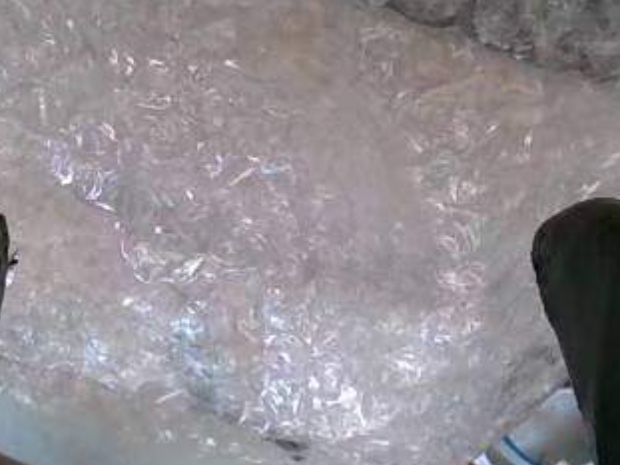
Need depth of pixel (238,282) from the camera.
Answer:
0.173 m.
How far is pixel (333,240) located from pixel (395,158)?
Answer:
0.024 m.
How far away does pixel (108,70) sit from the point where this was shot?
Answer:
0.141 m.
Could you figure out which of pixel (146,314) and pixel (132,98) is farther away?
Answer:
Pixel (146,314).
